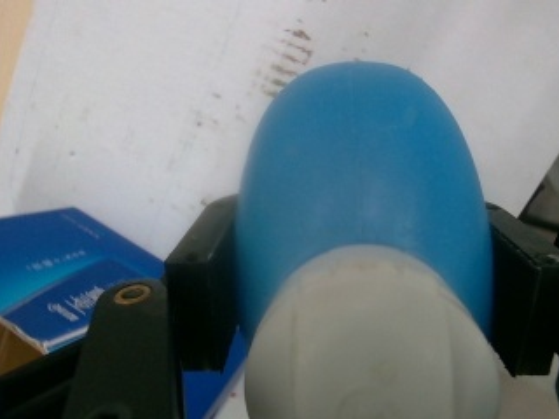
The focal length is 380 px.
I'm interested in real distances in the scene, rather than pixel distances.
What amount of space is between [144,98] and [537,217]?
2.611ft

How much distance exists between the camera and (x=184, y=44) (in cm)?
36.2

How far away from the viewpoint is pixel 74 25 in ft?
1.279

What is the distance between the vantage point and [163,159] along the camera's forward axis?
387 millimetres

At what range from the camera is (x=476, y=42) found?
29.4 centimetres

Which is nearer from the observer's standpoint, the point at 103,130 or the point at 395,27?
the point at 395,27

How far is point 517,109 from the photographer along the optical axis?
293mm

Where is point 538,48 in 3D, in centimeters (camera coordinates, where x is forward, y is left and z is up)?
(28.2, -20.6, 12.9)

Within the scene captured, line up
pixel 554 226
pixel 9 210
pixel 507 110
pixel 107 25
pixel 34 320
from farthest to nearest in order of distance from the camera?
pixel 554 226 → pixel 9 210 → pixel 107 25 → pixel 507 110 → pixel 34 320

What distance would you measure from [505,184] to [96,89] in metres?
0.395

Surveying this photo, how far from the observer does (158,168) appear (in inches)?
15.33

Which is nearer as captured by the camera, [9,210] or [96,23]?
[96,23]

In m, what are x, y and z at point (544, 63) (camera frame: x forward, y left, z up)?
(0.282, -0.211, 0.117)

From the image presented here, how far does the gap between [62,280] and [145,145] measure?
5.79 inches

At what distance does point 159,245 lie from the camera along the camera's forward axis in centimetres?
40.3

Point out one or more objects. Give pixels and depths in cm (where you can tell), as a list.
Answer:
- blue box [39, 269]: 31.2 cm
- bottle [360, 191]

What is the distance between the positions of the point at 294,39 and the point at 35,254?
0.283m

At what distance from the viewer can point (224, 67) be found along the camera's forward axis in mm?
355
